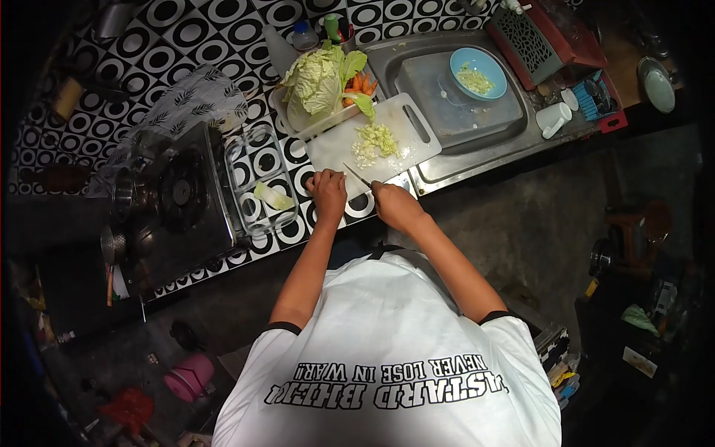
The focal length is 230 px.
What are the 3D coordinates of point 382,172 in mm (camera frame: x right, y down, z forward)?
(61, -134, 578)

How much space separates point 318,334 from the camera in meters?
0.285

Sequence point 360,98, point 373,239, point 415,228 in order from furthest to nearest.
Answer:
point 373,239, point 360,98, point 415,228

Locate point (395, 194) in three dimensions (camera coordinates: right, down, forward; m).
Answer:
(0.068, -0.055, 0.418)

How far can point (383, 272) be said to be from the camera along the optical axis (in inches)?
16.71

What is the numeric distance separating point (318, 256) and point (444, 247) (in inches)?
9.54

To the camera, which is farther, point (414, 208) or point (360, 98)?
point (360, 98)

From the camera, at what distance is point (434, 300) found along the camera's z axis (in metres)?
0.322

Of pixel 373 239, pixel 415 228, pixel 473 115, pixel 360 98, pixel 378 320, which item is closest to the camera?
pixel 378 320

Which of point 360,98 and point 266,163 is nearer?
point 360,98

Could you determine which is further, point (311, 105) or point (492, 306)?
point (311, 105)

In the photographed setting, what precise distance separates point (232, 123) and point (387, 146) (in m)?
0.487

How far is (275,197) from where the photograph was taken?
1.943 ft

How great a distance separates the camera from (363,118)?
0.567m

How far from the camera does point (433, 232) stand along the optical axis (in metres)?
0.391

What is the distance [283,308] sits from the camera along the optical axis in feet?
1.196

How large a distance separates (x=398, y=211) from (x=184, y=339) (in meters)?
2.197

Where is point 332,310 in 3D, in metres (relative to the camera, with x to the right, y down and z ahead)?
(-0.041, 0.134, 0.339)

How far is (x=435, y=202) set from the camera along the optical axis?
1.383 metres

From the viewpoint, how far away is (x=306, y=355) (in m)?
0.245

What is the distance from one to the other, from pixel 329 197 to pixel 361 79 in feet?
1.017

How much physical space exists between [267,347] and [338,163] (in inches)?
18.19

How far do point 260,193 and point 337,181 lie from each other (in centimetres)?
23.8
